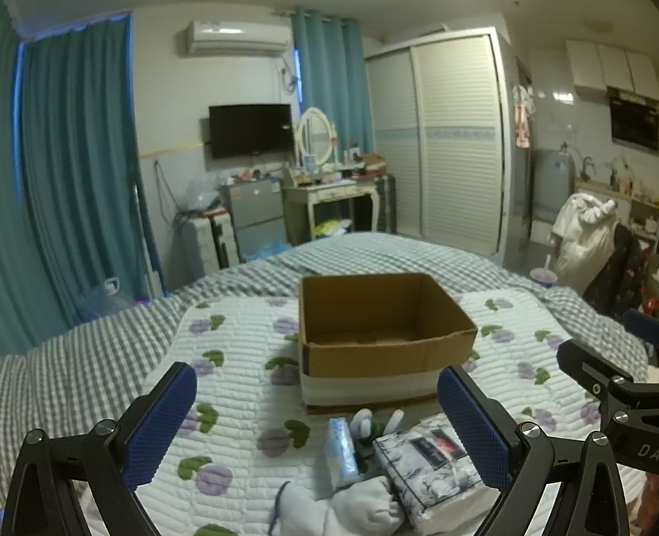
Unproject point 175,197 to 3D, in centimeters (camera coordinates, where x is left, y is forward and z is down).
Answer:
(113.4, 191.5, -53.5)

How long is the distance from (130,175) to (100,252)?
2.008ft

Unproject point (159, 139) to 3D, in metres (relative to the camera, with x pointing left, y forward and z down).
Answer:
(1.227, 1.732, -0.964)

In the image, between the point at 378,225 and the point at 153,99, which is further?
the point at 378,225

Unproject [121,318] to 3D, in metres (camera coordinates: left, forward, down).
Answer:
(0.449, 0.509, 0.105)

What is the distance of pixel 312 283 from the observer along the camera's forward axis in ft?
1.52

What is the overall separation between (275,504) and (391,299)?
363mm

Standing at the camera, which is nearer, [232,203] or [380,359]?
[380,359]

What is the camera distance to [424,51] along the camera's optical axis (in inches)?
79.76

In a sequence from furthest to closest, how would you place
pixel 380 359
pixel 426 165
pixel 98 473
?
pixel 426 165
pixel 380 359
pixel 98 473

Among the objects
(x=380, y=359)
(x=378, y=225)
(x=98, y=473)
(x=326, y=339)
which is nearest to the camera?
(x=98, y=473)

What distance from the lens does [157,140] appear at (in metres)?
1.72

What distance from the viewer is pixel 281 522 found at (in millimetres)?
197

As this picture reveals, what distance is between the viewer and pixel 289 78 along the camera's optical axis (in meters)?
2.24

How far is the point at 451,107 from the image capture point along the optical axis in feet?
6.88

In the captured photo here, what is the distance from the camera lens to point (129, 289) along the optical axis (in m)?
1.85

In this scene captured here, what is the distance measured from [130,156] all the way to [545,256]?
3.83 meters

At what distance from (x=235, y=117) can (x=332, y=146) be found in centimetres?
98.4

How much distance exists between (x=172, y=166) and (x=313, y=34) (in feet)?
6.06

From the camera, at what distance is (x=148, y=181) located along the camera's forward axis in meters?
1.76

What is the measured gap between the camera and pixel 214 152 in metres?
1.97

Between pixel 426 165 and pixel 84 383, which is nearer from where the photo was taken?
pixel 84 383

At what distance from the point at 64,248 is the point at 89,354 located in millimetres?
1783
